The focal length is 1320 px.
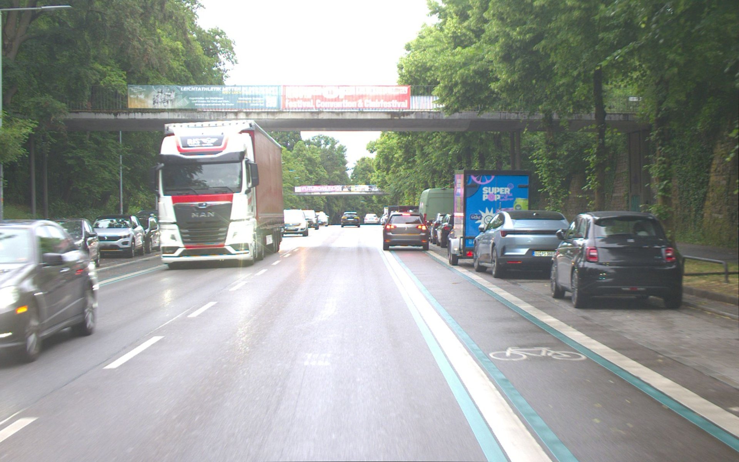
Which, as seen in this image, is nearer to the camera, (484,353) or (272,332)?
(484,353)

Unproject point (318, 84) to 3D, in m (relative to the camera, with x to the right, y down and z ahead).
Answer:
(-1.90, -5.48, 51.48)

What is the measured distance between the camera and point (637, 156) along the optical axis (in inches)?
2301

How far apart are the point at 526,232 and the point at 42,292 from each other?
667 inches

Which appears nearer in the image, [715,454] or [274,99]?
[715,454]

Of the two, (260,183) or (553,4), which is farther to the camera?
(260,183)

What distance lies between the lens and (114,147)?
200ft

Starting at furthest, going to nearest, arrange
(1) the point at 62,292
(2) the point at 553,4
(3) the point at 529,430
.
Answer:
(2) the point at 553,4 > (1) the point at 62,292 > (3) the point at 529,430

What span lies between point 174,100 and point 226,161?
1597 centimetres

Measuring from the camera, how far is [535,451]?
8447 millimetres

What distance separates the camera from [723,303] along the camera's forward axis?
68.1 ft

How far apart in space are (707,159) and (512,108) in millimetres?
7402

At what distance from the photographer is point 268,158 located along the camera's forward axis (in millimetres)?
38676

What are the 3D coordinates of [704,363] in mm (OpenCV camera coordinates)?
(3464, 1395, 13517)

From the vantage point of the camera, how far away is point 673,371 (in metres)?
12.6

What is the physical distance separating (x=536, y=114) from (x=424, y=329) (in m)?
35.4

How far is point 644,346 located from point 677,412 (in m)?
5.10

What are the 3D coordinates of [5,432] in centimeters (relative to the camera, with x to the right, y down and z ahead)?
(-245, 139, 895)

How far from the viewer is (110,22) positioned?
46451mm

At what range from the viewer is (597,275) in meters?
20.3

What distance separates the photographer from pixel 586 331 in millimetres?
16715

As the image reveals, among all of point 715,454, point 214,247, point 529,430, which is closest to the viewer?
point 715,454

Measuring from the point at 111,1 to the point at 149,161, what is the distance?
1189 inches
